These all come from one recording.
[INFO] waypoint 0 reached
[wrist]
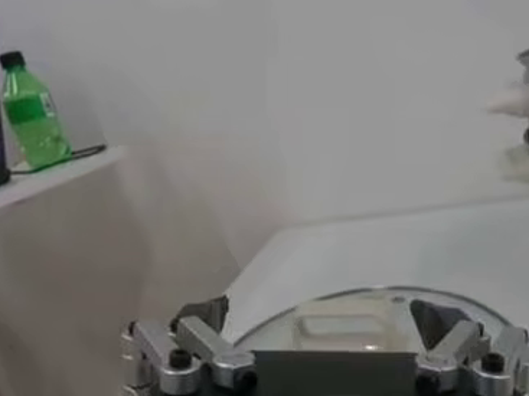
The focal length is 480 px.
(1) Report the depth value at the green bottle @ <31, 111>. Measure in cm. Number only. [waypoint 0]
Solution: 69.9
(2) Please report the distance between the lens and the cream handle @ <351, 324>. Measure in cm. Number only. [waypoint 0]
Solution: 39.0
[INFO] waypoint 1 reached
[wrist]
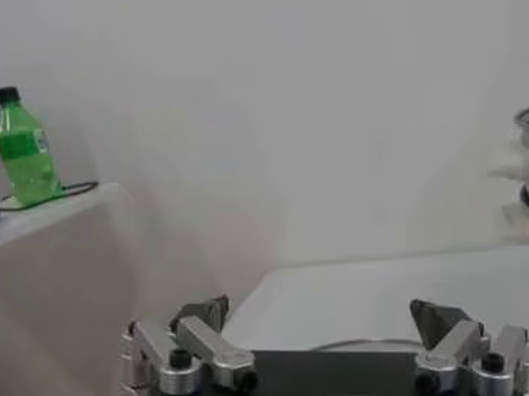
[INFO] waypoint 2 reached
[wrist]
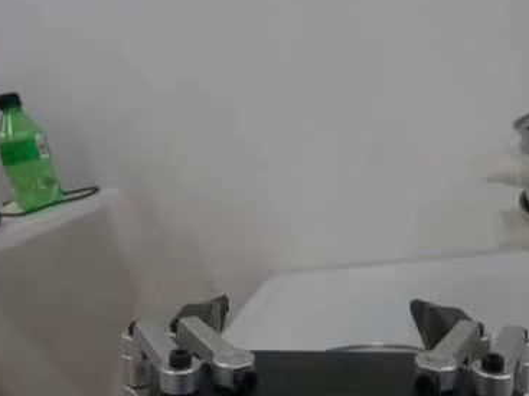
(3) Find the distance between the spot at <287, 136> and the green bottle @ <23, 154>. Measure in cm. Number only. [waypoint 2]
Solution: 38.6
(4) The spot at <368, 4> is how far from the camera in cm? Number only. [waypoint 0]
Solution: 67.1
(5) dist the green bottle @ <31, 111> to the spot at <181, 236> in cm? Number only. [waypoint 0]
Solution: 36.3
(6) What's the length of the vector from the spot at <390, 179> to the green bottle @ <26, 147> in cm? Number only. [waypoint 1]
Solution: 53.2
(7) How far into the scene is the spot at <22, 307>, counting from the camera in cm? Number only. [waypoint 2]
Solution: 112.8
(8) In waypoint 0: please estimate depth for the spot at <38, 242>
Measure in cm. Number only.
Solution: 113.0
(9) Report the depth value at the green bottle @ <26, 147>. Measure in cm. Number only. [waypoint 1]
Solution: 69.3
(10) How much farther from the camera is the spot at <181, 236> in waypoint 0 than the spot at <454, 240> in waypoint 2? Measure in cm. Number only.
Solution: 24.4
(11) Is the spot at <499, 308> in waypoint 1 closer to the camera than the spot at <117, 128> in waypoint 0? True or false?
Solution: True
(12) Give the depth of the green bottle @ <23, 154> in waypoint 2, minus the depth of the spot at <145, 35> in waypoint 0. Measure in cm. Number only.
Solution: -14.2
